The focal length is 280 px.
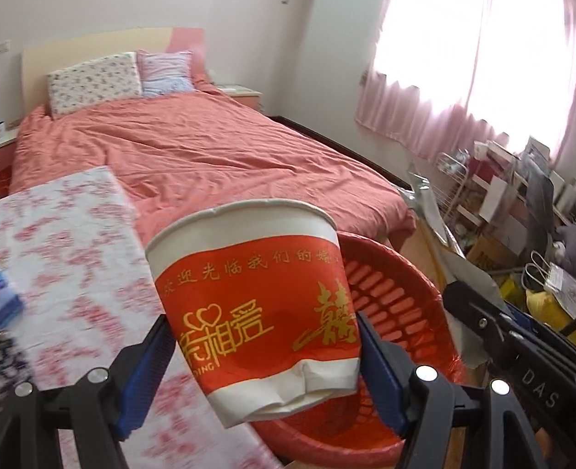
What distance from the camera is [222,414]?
0.078 m

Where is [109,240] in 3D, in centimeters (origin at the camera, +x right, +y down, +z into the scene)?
(-18.9, 0.5, 25.8)

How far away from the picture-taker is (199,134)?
48.16 inches

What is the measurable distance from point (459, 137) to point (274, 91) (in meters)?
1.992

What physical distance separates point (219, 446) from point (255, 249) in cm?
14.0

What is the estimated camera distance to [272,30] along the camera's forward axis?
7.581 feet

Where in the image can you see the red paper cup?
(254, 307)

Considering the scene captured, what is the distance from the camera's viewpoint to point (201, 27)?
1.841 metres

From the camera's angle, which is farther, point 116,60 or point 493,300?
point 116,60

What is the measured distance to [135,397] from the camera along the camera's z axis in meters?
0.065

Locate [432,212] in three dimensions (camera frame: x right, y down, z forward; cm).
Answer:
(9.2, -1.5, 16.3)

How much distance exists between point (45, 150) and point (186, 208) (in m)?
0.889

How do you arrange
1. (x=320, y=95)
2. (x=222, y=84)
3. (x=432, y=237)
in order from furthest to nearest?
1. (x=320, y=95)
2. (x=222, y=84)
3. (x=432, y=237)

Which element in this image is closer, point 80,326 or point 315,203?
point 80,326

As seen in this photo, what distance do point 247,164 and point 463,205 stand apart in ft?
5.006

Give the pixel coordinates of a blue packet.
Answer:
[6,300]

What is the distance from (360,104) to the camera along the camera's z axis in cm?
230.6

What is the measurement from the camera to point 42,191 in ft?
0.970

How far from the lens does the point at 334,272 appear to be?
0.110 metres
